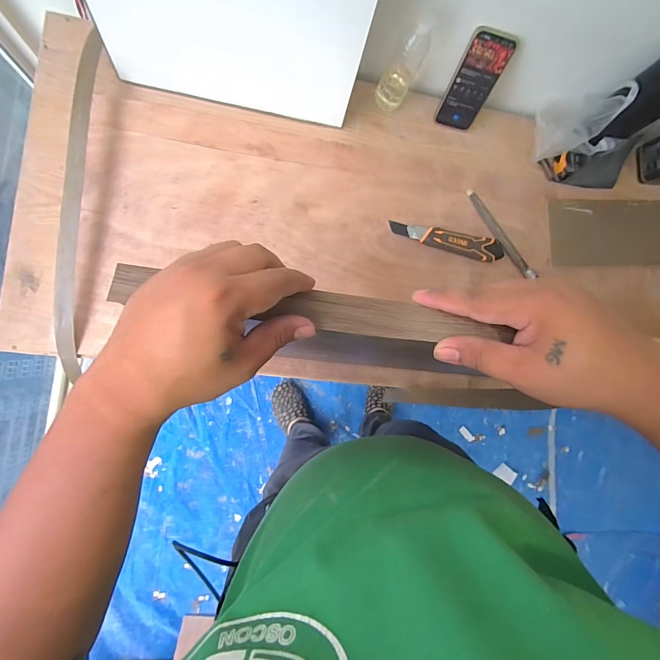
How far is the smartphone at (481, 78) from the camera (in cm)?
68.0
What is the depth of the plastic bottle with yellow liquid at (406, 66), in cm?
65.2
